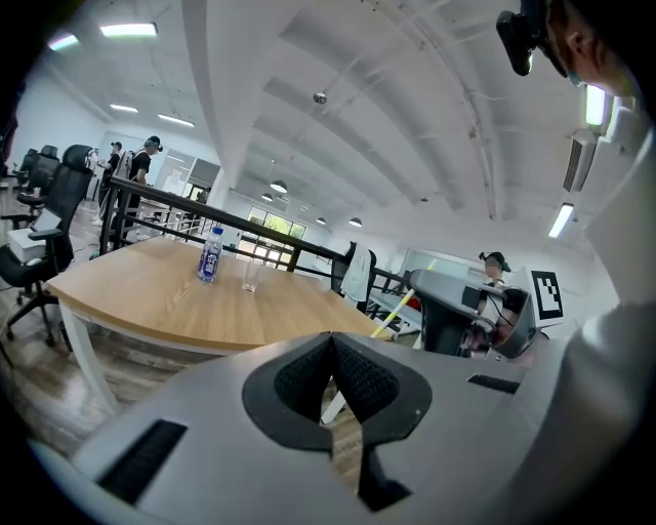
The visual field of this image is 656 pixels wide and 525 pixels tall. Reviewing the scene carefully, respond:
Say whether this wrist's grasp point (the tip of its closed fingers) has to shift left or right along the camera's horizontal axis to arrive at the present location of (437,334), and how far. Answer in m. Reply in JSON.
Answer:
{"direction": "right", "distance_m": 0.129}

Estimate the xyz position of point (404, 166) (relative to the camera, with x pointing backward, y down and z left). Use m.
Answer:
(-3.631, -2.570, -2.054)

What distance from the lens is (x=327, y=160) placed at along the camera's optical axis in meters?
4.54

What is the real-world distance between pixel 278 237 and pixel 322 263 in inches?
234.25

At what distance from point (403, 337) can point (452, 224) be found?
4.37 m

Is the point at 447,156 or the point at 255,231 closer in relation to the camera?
the point at 255,231

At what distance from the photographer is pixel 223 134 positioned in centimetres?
201.9

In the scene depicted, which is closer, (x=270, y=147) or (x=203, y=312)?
(x=203, y=312)

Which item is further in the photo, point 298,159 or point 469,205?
point 298,159

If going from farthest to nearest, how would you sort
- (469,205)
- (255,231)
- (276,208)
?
(276,208)
(469,205)
(255,231)

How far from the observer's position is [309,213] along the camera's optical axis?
7.47 metres

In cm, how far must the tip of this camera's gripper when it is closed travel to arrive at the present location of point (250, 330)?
38.6

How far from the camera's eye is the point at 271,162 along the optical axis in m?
5.19

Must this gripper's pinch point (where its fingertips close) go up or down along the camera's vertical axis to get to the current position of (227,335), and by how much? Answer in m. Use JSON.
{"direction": "down", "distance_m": 0.136}

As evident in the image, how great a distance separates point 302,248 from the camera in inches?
53.19

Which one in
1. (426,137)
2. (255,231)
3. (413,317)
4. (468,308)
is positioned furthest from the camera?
(426,137)

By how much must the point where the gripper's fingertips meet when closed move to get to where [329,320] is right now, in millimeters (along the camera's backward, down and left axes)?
(-536, 208, 7)

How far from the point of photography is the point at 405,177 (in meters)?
4.07

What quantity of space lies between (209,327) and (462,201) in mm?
5788

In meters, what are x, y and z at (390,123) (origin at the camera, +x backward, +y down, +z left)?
(-2.469, -2.837, -1.256)

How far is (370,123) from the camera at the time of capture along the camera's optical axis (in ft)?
8.77

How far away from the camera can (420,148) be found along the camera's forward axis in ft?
8.43

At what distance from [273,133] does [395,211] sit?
17.214 ft

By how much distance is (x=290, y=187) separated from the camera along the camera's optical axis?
668.1 cm

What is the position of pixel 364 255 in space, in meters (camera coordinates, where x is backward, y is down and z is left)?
(-1.333, -0.038, -0.306)

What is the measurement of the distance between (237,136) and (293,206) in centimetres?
452.0

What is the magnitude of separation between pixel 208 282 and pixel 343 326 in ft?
1.93
